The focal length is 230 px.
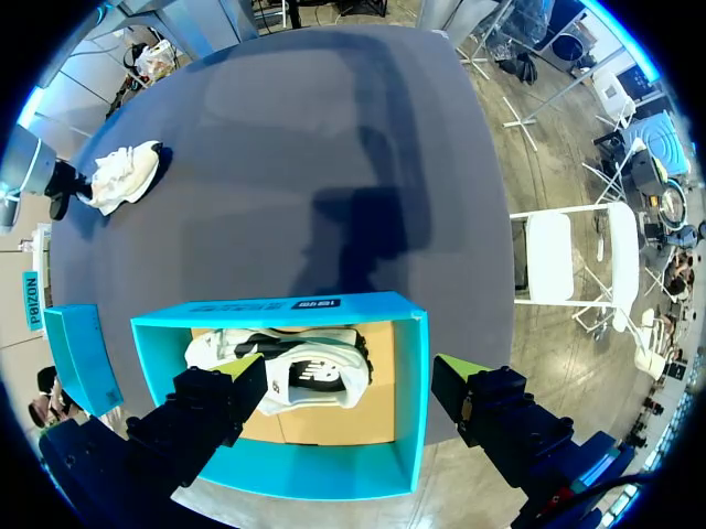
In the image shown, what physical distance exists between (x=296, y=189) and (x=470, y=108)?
0.385 metres

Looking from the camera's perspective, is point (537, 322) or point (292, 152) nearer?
point (292, 152)

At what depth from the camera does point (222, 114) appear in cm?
33.3

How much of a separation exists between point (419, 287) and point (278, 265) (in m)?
0.220

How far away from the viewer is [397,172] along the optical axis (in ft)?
1.129

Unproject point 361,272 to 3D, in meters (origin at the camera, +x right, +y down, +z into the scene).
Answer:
(0.015, 0.004, 0.347)

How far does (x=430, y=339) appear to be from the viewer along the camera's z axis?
354 mm

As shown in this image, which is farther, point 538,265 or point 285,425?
point 538,265

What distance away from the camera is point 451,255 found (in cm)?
34.9

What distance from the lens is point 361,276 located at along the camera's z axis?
34.8 centimetres

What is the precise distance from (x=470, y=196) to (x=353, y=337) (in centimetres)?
30.0

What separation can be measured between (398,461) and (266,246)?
42.7 cm

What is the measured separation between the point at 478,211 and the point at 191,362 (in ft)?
1.743

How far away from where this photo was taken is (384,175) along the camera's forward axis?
34.4cm

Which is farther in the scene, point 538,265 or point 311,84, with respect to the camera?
point 538,265

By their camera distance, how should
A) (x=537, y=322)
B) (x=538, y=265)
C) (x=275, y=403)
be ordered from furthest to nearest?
(x=537, y=322)
(x=538, y=265)
(x=275, y=403)

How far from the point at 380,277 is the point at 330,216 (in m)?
0.118

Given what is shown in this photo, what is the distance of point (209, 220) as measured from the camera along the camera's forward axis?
341 mm

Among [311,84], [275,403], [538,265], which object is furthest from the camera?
[538,265]

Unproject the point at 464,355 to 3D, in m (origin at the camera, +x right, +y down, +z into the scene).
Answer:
(0.200, 0.150, 0.355)

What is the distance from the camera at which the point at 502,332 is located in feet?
1.170

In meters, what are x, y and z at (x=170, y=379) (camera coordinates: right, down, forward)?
(-0.286, 0.174, 0.255)

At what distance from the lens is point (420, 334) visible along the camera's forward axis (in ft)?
0.687
